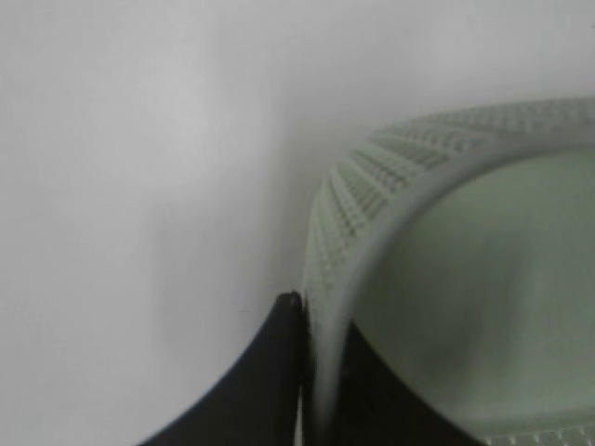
What depth does the camera see the point at (337, 313) at? Tell me briefly.
Maybe 10.5 cm.
hey which is further back, the point at (576, 267) or the point at (157, 364)
Tell me briefly.
The point at (157, 364) is deeper.
Give me the range from the camera to the point at (432, 300). Tell me briefly.
15.4 cm.
Would the point at (422, 230) be farther from the viewpoint than the point at (350, 417)?
yes
What's the depth to the point at (508, 190)? Tell me briefly.
That's 14.3 cm.
I need the actual distance from the point at (337, 313) to the point at (576, 267), not the on-screen one. Tell me briefly.
That's roughly 9.7 cm.
Distance from the point at (422, 230) to the point at (350, 417)? Tell me briefly.
Around 8.7 cm, point to point.
